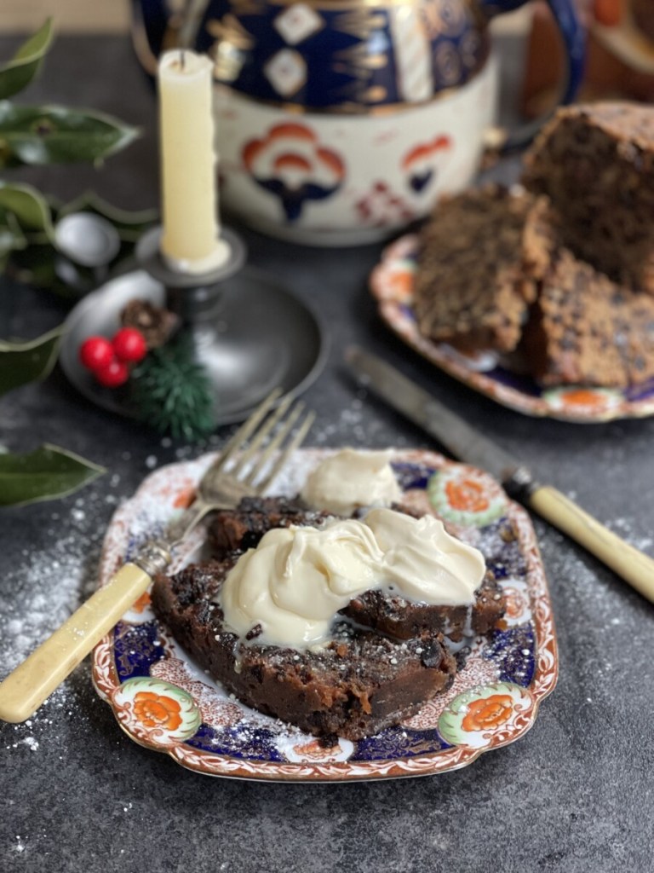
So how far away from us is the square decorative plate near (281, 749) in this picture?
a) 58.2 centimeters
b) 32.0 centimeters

a)

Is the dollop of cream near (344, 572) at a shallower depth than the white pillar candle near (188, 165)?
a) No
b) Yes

b)

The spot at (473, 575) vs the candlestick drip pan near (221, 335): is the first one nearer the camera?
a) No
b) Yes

b)

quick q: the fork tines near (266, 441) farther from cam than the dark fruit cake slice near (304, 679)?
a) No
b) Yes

b)

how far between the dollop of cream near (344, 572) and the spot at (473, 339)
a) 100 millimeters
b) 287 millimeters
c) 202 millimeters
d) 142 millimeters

c)

